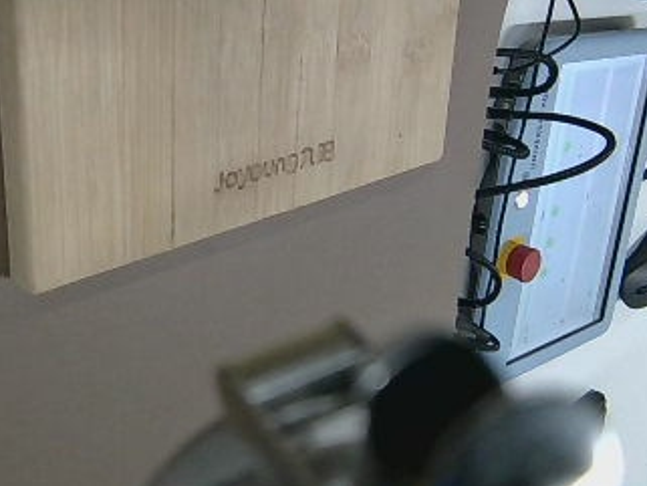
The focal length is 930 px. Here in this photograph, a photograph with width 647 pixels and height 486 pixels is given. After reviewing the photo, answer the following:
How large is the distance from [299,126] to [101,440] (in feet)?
0.529

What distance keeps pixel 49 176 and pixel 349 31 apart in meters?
0.154

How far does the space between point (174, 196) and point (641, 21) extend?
0.617 m

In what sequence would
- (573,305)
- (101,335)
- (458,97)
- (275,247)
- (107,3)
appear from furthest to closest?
1. (573,305)
2. (458,97)
3. (275,247)
4. (101,335)
5. (107,3)

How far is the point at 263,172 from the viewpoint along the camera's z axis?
0.397 metres

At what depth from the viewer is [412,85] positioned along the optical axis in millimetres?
450

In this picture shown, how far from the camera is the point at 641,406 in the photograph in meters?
1.186

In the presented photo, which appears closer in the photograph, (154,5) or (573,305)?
(154,5)

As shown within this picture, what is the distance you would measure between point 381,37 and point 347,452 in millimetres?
255

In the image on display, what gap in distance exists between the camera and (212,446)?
0.223 m

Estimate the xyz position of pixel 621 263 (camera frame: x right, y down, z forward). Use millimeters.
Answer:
(283, 18, 921)

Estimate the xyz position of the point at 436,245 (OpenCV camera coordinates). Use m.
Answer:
(0.064, 0.001, 0.545)

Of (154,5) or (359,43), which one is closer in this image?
(154,5)

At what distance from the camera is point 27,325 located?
35.7 cm

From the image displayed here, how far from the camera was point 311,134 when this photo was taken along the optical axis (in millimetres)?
410

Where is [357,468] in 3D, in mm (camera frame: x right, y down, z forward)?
(7, 48, 206)

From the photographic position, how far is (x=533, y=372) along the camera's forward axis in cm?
93.4

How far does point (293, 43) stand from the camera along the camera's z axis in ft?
1.257

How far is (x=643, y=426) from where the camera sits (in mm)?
1217

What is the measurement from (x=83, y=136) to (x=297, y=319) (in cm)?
18.5

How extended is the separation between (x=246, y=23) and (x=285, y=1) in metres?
0.021

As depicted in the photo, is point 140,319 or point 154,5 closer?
point 154,5

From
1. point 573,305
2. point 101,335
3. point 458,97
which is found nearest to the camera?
point 101,335
